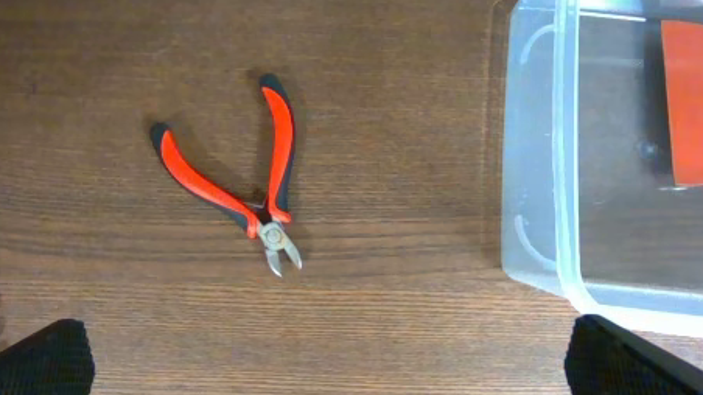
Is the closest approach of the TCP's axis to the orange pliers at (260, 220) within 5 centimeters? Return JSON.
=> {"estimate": false}
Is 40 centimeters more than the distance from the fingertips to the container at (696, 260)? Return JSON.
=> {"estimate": true}
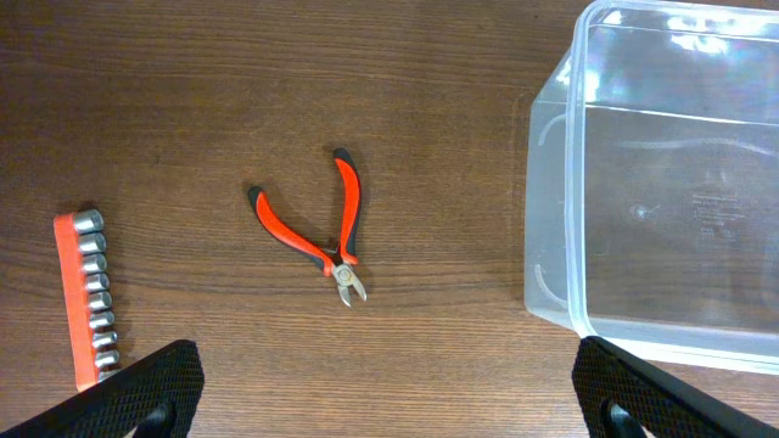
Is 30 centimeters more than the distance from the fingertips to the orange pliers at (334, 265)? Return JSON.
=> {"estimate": true}
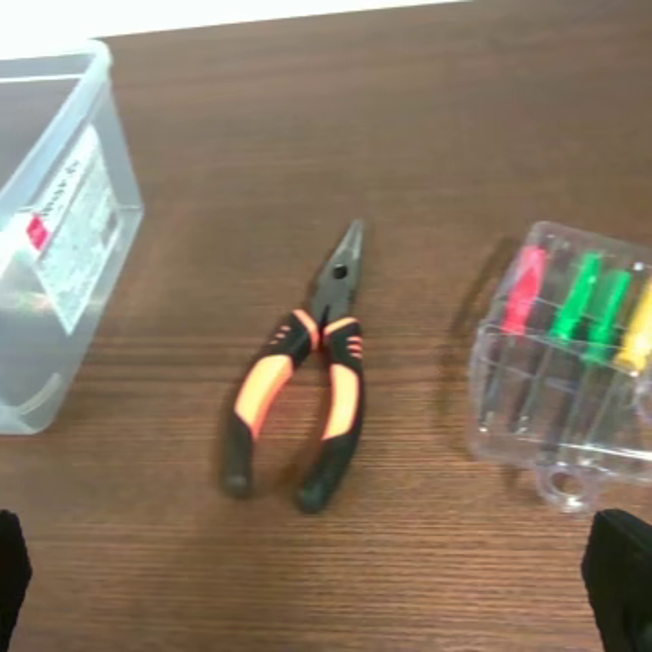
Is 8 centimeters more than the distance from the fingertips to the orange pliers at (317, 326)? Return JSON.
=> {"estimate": false}
